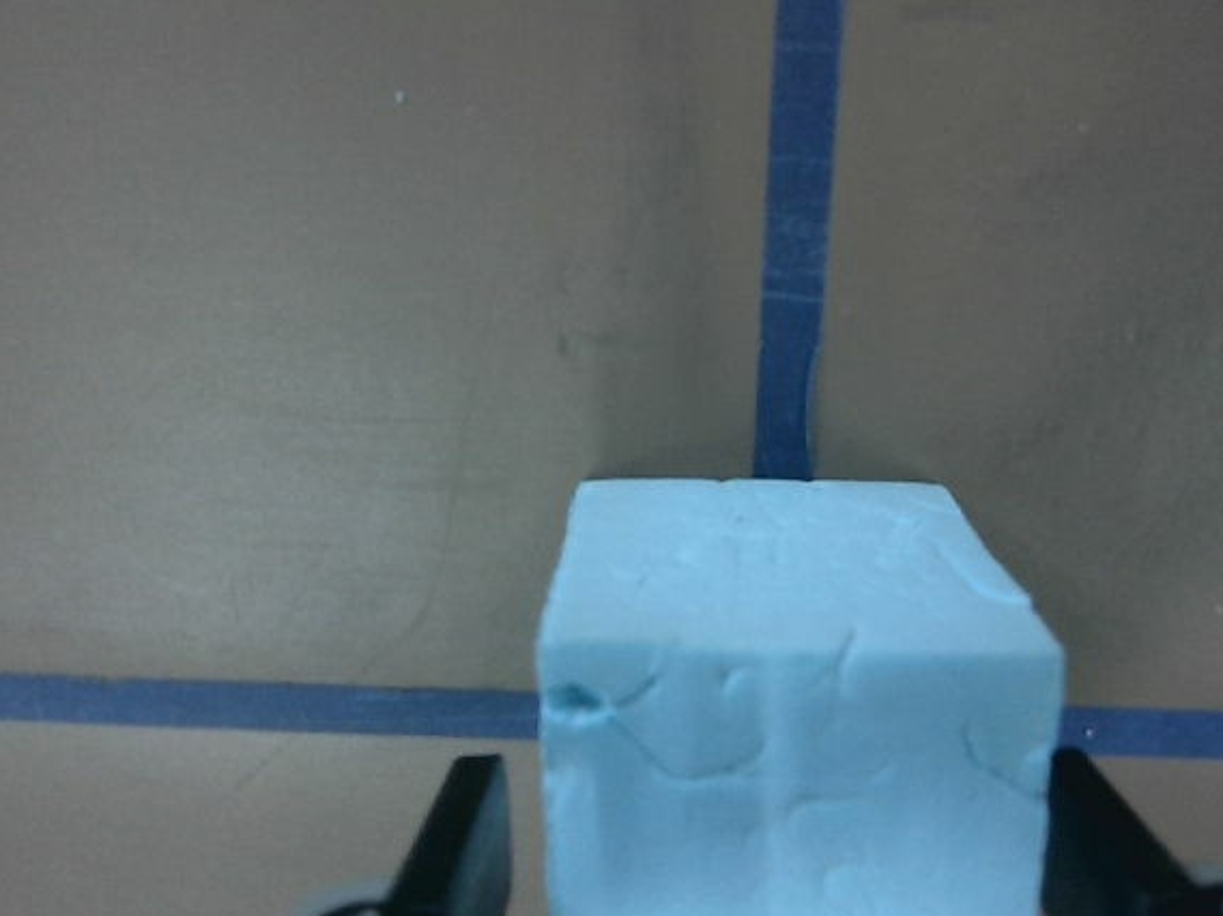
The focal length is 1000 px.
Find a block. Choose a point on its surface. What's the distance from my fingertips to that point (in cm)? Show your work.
Where the fingertips would meet: at (764, 788), depth ~ 16.0 cm
Block: at (802, 684), depth ~ 11.2 cm
Forward = object depth - fingertip depth = 11.2 - 16.0 = -4.8 cm
Right of the fingertips ~ 0.1 cm
Down from the fingertips ~ -2.9 cm
Straight-line distance = sqrt(forward**2 + right**2 + down**2) = sqrt((-4.8)**2 + 0.1**2 + (-2.9)**2) = 5.6 cm
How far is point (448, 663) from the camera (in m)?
0.175
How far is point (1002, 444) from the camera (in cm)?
16.5
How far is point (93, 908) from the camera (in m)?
0.189
